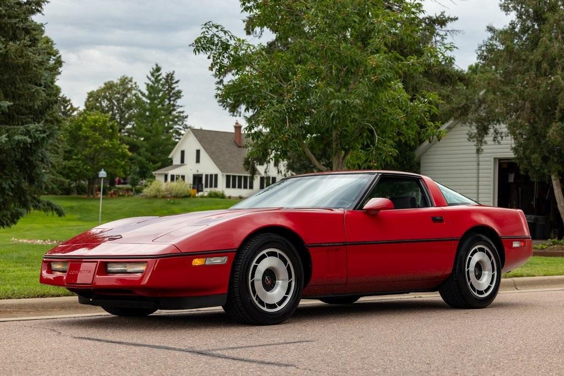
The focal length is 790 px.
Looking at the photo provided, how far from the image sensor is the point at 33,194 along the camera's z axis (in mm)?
21219

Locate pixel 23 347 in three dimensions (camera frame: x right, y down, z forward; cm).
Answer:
(-183, 113, 561)

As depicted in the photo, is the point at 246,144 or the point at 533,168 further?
the point at 533,168

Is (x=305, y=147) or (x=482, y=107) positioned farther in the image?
(x=482, y=107)

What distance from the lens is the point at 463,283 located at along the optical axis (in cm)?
812

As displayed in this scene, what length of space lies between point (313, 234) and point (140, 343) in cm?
196

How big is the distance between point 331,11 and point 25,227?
30206 millimetres

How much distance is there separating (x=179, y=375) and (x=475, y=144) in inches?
821

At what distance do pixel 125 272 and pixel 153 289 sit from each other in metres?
0.26

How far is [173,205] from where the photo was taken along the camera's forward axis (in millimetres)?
57469

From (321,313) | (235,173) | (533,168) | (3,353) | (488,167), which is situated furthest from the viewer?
(235,173)

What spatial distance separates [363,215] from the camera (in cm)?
744

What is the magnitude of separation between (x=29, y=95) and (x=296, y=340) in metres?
15.9

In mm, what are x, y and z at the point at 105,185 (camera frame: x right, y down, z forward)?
(-16074, -201, 71938)

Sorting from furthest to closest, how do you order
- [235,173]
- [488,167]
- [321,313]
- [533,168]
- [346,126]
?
1. [235,173]
2. [488,167]
3. [533,168]
4. [346,126]
5. [321,313]

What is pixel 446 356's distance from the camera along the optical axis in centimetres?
536

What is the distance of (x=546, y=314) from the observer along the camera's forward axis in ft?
26.1

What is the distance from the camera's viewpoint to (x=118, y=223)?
24.0 feet

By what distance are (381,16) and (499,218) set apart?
242 inches

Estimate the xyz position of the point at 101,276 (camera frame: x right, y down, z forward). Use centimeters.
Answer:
(-143, 70, 626)

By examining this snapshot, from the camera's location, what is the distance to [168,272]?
242 inches

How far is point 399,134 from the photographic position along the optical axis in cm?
2425

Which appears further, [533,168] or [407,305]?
[533,168]
